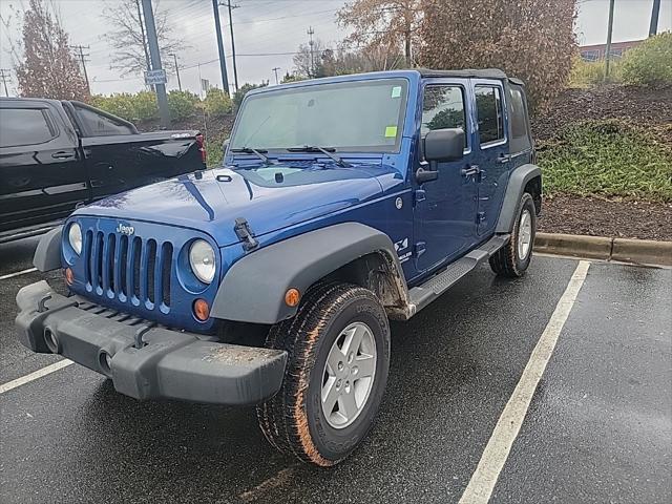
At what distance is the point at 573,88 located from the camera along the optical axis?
12.2 m

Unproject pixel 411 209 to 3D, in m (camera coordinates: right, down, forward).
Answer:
(0.45, -0.26, 3.25)

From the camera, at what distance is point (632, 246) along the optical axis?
18.3ft

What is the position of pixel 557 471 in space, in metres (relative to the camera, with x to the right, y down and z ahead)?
(0.99, 0.99, 2.41)

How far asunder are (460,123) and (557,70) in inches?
252

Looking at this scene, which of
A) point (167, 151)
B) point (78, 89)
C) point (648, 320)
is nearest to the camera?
point (648, 320)

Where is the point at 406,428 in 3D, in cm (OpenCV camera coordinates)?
(37, 93, 281)

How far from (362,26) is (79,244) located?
479 inches

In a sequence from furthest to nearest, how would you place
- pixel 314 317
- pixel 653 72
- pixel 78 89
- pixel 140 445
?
pixel 78 89 > pixel 653 72 > pixel 140 445 > pixel 314 317

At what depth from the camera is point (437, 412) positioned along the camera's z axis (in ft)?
9.68

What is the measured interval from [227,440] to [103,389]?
1074 mm

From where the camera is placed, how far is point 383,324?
8.87 ft

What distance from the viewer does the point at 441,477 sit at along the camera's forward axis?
2.43 metres

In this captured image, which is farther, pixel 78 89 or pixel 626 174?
pixel 78 89

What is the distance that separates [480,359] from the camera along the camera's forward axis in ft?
11.6

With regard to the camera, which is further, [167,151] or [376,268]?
[167,151]

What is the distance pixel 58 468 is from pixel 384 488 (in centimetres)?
158

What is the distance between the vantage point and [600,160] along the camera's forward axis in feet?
28.0

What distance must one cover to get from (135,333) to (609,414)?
2.41m

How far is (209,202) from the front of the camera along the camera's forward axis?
103 inches

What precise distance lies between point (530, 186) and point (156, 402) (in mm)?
4000

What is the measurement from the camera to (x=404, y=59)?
13.7 m
